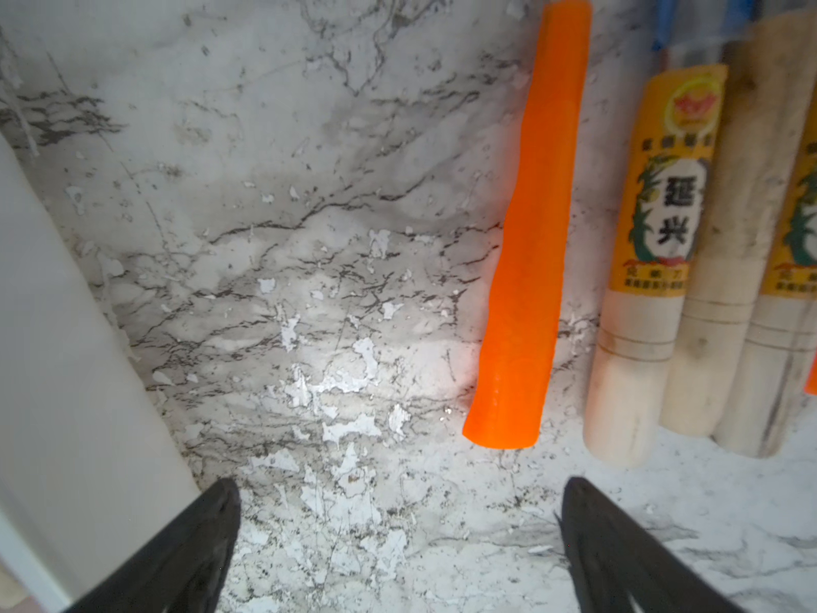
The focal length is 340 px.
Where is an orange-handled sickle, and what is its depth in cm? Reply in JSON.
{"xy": [527, 286], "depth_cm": 12.1}
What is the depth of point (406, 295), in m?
0.139
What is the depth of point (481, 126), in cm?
12.1
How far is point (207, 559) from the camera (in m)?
0.082
